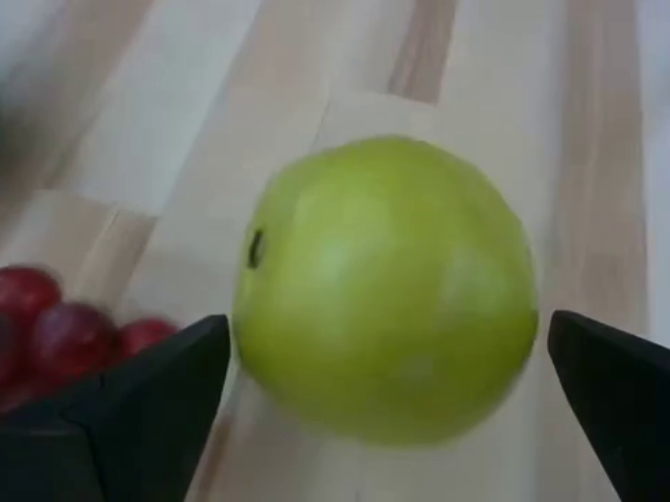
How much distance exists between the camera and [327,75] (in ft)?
0.64

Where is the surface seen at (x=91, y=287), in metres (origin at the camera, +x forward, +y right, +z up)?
(0.150, -0.080, -0.012)

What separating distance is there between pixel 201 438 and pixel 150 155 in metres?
0.12

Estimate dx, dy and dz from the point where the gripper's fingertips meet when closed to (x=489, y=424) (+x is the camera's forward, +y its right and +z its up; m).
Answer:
(0.031, 0.035, -0.035)

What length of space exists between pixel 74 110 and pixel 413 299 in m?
0.16

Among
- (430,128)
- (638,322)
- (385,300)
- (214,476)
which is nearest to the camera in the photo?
(385,300)

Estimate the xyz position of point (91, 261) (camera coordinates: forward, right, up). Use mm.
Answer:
(154, -82, -4)

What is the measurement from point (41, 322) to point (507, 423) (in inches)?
5.19

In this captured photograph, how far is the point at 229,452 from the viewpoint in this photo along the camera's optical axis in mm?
132

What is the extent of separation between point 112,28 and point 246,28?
0.06 m

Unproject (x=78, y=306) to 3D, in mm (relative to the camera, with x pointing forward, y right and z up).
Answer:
(108, -61, -13)

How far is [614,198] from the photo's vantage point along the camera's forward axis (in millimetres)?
178

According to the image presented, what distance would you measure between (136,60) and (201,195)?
7.3 centimetres

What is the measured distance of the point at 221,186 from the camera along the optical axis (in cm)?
16.9

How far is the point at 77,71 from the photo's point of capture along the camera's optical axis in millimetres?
186

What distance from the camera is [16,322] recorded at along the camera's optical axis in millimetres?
101

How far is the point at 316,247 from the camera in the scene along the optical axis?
0.292 feet

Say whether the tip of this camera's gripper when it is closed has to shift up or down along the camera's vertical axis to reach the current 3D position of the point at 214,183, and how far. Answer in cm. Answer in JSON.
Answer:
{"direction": "up", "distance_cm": 4.5}

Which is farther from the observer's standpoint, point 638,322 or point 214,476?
point 638,322

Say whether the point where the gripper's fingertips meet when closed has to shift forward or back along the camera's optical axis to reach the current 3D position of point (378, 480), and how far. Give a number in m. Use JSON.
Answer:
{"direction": "forward", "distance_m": 0.023}

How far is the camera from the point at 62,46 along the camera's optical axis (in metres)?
0.19

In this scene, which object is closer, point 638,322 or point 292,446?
point 292,446

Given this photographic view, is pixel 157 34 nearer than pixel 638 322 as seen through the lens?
No

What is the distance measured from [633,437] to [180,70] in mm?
195

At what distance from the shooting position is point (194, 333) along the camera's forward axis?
93 mm

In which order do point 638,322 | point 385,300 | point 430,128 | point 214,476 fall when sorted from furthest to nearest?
point 430,128 > point 638,322 > point 214,476 > point 385,300

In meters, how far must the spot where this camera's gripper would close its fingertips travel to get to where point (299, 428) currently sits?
0.05
